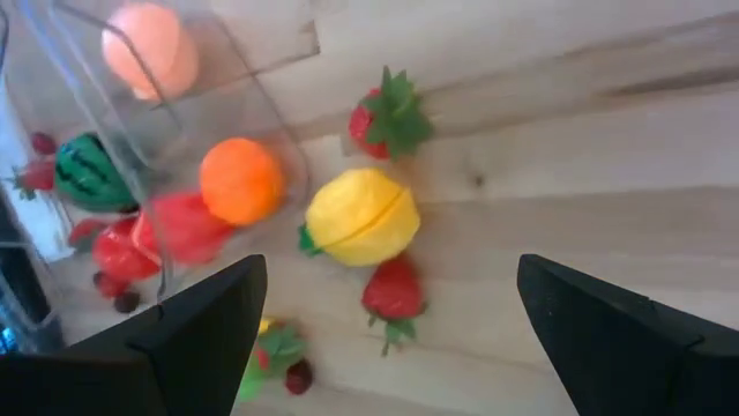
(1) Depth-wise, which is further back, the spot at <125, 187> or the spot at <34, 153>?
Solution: the spot at <34, 153>
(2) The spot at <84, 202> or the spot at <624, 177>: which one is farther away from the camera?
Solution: the spot at <84, 202>
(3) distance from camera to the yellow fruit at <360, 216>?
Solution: approximately 17.1 centimetres
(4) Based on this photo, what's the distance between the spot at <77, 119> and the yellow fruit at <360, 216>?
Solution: approximately 33.3 centimetres
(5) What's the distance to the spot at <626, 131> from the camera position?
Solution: approximately 14.6 centimetres
